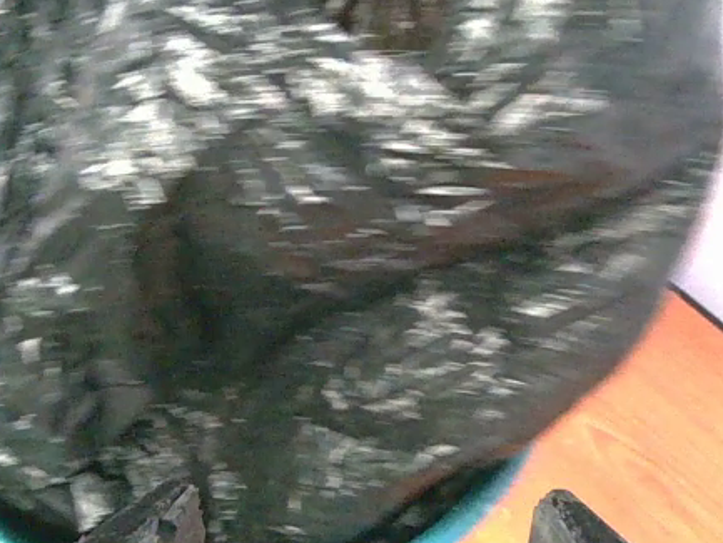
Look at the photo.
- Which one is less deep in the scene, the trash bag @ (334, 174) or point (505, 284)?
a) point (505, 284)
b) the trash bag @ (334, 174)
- b
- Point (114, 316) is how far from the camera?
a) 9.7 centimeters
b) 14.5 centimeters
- b
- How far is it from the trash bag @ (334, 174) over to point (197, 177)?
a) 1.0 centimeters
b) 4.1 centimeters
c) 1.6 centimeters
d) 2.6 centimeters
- d
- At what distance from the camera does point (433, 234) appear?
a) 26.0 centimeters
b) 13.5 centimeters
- b
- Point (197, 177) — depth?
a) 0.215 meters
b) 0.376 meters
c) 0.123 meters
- c
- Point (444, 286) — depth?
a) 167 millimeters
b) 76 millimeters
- a
